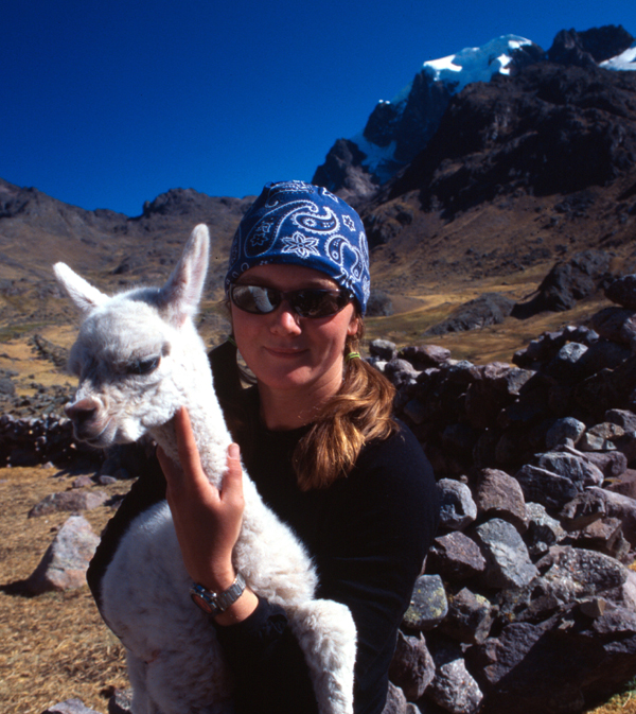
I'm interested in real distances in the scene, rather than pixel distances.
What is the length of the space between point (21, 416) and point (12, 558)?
870cm

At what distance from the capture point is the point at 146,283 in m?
1.81

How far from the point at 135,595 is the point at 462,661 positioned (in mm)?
2167

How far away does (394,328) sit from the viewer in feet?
87.1

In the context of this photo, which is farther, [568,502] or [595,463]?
[595,463]

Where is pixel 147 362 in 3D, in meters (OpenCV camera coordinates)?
(-0.49, 0.02, 1.33)

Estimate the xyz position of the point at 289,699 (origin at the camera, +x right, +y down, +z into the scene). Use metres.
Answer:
(-0.08, 0.93, 1.25)

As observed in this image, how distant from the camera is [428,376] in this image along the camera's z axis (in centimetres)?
691

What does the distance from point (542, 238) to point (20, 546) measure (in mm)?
77333

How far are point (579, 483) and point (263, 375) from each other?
3104 millimetres

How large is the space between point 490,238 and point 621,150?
2658cm

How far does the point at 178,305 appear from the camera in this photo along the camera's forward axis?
1.46 metres

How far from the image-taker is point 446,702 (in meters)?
2.61

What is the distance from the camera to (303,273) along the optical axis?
5.26ft

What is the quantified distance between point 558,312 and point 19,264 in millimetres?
85243

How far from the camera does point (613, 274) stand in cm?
2750

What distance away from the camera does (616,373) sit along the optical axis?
4.70 metres

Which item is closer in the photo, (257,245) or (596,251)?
(257,245)

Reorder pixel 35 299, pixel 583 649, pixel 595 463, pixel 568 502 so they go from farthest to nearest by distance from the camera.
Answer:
pixel 35 299, pixel 595 463, pixel 568 502, pixel 583 649

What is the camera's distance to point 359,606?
133 centimetres

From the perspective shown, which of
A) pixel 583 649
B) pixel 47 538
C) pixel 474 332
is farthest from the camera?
pixel 474 332

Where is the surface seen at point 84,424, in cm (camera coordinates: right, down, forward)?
(-61, 18, 120)

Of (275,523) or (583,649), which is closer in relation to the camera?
(275,523)
